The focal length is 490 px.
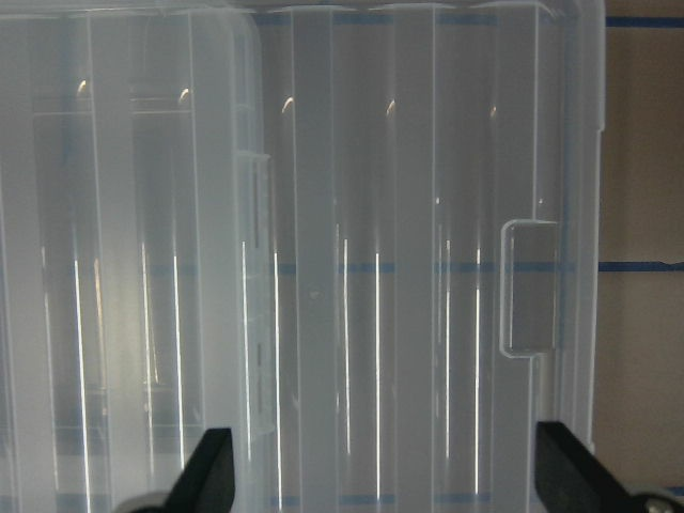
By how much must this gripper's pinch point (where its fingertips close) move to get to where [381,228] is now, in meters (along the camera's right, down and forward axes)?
(0.021, -0.085, 0.328)

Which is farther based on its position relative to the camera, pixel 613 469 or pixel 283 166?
pixel 613 469

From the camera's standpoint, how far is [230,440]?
0.469ft

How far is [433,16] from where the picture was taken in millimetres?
471

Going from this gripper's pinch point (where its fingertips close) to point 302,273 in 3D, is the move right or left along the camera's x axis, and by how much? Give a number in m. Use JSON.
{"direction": "left", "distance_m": 0.056}

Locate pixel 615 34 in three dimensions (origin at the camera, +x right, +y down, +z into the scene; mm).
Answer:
(259, -213, 478)

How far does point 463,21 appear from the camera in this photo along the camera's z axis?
473 mm

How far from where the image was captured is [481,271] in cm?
49.4

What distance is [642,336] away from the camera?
50.3cm

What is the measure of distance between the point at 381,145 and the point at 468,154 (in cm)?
8.6

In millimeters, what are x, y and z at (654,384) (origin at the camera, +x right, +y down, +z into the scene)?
(316, 135, 508)

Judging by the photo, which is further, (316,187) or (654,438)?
(654,438)

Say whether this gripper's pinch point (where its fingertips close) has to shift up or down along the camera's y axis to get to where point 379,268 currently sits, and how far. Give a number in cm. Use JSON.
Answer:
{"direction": "up", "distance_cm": 4.5}

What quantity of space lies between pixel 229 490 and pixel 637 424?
1.678ft

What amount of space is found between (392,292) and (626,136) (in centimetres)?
27.8

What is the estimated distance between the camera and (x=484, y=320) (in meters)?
0.50

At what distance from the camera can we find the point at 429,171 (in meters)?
0.48

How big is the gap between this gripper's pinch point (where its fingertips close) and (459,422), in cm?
37.9

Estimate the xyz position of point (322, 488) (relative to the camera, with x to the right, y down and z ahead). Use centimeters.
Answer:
(-2.7, 24.2, 50.7)

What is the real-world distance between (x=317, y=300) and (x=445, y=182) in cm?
17.2

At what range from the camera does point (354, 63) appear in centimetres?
47.3

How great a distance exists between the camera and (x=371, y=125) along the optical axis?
479mm

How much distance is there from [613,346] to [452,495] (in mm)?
226

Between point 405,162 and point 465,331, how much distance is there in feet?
0.59

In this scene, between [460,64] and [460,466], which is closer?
[460,64]
